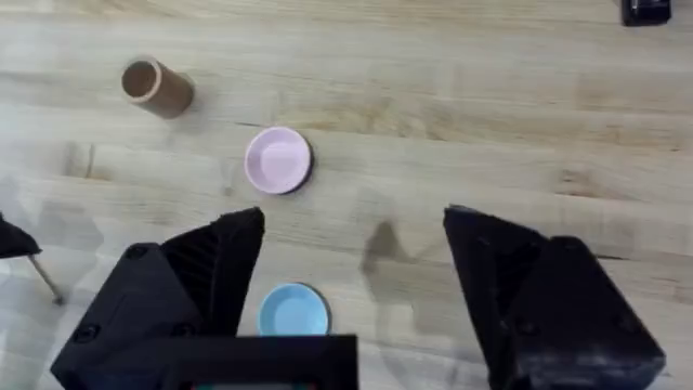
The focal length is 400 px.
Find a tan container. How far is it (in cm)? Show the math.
Pixel: (157, 90)
Edges: (143, 108), (168, 68)
Apparent size = sqrt((168 - 143)^2 + (108 - 68)^2) = 47 px
True size ≈ 5.4 cm
Depth = focal length * true size / apparent size = 400 * 5.4 / 47 = 46.0 cm
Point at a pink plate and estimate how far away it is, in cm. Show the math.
Pixel: (277, 152)
Edges: (278, 127), (278, 193)
Apparent size = 193 - 127 = 66 px
True size ≈ 7.8 cm
Depth = focal length * true size / apparent size = 400 * 7.8 / 66 = 47.3 cm
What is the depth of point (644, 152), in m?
0.399
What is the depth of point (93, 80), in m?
0.536
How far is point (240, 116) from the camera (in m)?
0.487
